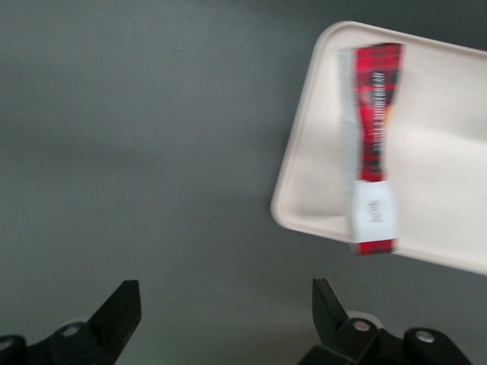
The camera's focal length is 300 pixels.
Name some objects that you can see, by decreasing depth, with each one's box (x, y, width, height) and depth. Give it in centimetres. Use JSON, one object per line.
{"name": "white plastic tray", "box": [272, 22, 215, 253], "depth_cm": 37.1}
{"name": "red plaid snack package", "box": [340, 43, 63, 212], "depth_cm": 31.3}

